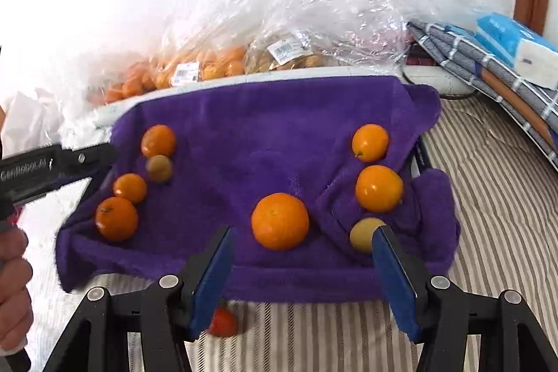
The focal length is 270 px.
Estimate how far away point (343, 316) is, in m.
0.150
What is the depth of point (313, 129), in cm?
25.8
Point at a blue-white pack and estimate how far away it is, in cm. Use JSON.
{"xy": [518, 50], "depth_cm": 22.2}
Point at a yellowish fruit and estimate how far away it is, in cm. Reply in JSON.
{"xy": [365, 234], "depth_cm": 16.1}
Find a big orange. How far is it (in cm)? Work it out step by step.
Position in the image: (280, 221)
Opposite edges: (251, 227), (308, 216)
Apparent size = √((308 − 251)² + (227 − 216)²) = 58 px
Physical size ≈ 4.0 cm
Distance from the camera = focal length × physical size ÷ apparent size = 270 × 4.0 ÷ 58 = 18.6 cm
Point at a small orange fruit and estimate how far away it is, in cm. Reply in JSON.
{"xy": [222, 322], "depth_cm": 13.9}
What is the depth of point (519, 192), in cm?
18.6
